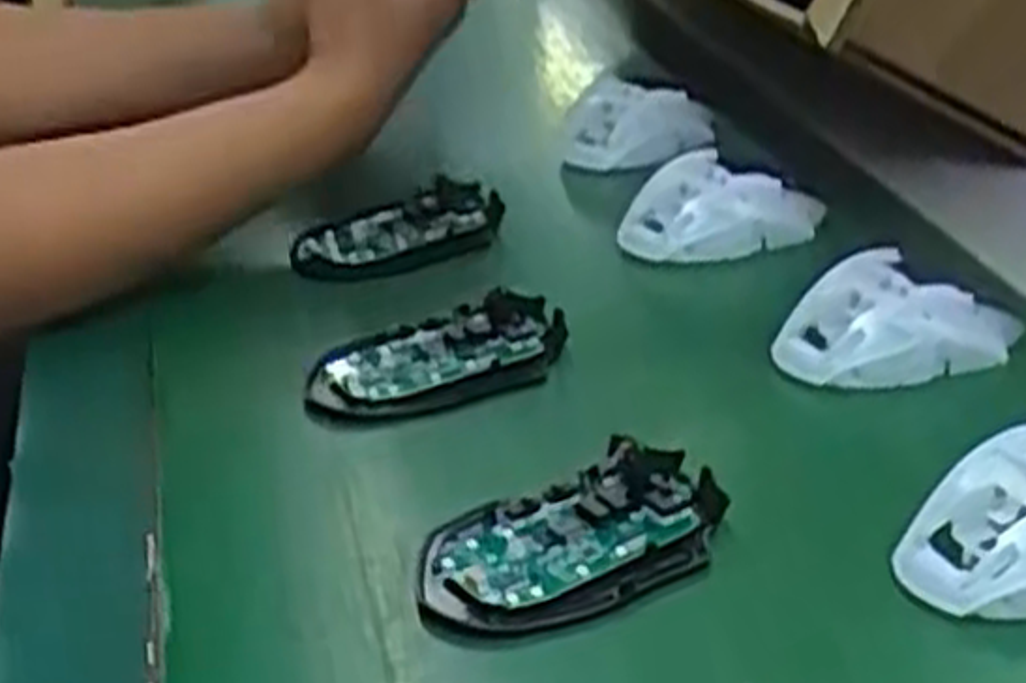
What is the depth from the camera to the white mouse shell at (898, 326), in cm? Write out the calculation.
Opposite edges: (778, 331), (1023, 331)
True size across the view ≈ 10.6 cm
Size in pixels = 1023 - 778 = 245 px
Focal length ≈ 1450 px
Depth = focal length * true size / size in pixels = 1450 * 10.6 / 245 = 62.7 cm
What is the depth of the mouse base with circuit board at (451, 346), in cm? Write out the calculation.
Opposite edges: (304, 398), (566, 323)
True size across the view ≈ 11.8 cm
Size in pixels = sqrt((566 - 304)^2 + (398 - 323)^2) = 273 px
Depth = focal length * true size / size in pixels = 1450 * 11.8 / 273 = 62.7 cm
